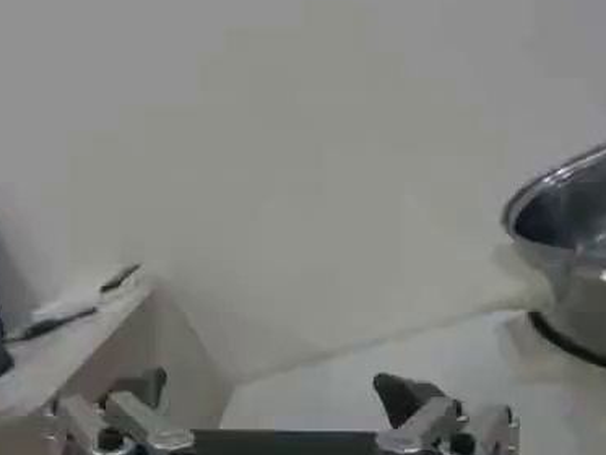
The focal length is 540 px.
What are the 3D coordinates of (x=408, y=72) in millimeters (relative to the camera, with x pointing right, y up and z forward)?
(130, 194, 695)

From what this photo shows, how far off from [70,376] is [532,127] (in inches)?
23.94

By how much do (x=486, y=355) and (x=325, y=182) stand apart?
297mm

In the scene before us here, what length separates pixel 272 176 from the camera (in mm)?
751

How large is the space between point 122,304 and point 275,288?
0.225 meters

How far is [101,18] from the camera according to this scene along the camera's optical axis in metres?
0.714

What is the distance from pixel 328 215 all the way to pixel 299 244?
60mm

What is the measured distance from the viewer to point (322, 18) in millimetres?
687

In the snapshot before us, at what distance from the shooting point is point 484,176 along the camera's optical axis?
0.720 metres

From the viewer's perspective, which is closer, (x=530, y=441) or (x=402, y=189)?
(x=530, y=441)

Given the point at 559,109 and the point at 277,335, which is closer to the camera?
the point at 559,109

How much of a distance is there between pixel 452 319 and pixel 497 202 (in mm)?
175

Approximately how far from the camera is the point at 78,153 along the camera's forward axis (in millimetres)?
769

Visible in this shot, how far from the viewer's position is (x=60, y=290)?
2.737ft

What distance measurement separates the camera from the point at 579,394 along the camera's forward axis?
37.3 centimetres

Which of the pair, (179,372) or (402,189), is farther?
(179,372)

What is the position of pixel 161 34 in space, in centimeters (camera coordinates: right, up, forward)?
(-19.1, 25.9, 71.3)

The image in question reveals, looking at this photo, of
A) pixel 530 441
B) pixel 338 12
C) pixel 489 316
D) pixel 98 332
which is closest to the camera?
pixel 530 441

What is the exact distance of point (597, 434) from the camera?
38.0 cm

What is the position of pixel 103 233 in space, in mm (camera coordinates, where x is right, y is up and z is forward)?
(-309, -8, 800)

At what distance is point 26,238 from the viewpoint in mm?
814

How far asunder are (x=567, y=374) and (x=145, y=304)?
0.619 metres

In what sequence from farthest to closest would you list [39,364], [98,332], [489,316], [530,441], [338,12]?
1. [489,316]
2. [338,12]
3. [98,332]
4. [39,364]
5. [530,441]
